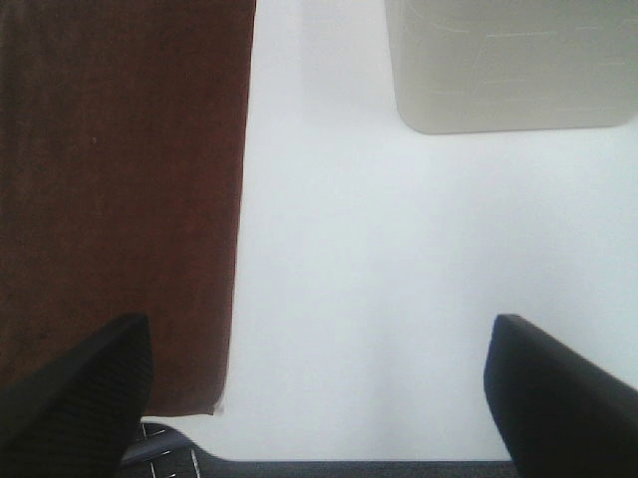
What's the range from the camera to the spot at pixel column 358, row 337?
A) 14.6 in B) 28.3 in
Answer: A
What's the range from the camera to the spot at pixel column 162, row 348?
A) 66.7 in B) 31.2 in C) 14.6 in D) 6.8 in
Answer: C
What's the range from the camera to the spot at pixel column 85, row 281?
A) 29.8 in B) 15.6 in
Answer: B
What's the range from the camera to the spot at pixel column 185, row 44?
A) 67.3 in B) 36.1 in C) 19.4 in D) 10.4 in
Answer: C
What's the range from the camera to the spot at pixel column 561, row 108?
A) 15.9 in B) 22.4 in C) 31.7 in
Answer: A
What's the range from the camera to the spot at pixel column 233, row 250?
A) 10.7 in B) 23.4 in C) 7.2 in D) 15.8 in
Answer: D
